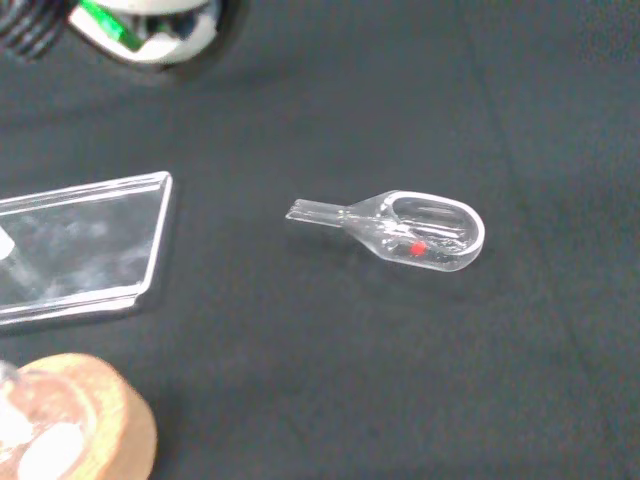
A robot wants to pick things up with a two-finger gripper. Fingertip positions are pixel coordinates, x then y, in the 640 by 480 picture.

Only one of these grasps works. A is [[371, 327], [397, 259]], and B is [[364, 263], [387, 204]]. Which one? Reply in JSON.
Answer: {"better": "B", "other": "misses"}

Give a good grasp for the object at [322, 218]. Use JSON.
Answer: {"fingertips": [[392, 279], [430, 190]]}

